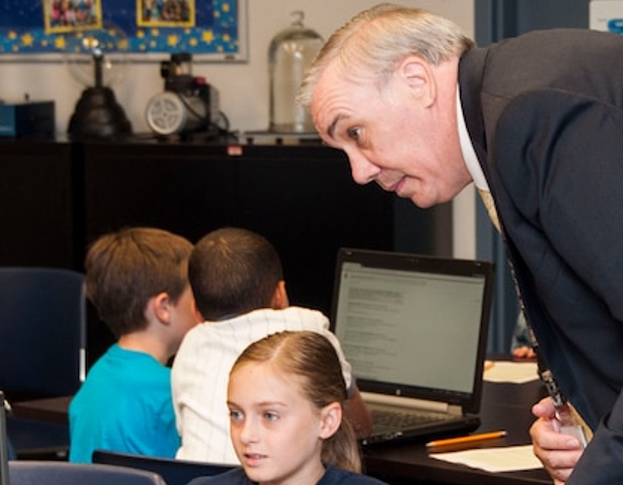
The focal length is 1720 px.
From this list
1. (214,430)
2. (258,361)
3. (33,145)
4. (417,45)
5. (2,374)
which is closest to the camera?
(417,45)

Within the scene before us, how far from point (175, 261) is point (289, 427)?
1185mm

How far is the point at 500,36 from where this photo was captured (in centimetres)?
609

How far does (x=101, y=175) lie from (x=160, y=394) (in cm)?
266

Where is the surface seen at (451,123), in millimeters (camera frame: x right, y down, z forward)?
(168, -143, 2088)

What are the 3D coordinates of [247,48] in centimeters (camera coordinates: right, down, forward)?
(-24, -72, 644)

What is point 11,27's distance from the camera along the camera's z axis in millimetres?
6745

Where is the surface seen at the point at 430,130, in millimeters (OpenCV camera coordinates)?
(144, -135, 2095)

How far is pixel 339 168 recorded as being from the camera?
5781mm

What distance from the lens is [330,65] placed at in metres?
2.15

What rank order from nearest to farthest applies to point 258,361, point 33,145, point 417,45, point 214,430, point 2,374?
point 417,45
point 258,361
point 214,430
point 2,374
point 33,145

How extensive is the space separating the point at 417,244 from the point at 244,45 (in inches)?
42.6

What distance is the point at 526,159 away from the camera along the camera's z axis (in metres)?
1.93

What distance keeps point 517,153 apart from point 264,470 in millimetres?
957

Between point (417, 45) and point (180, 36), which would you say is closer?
point (417, 45)

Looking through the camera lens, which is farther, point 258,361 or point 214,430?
point 214,430

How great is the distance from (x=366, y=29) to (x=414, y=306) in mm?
1826

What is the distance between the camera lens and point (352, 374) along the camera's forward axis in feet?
12.3

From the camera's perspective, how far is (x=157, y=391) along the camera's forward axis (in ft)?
11.9

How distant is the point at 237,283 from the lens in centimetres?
347

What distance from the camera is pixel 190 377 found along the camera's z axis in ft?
11.1

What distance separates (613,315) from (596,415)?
7.3 inches

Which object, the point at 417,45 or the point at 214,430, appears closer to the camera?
the point at 417,45
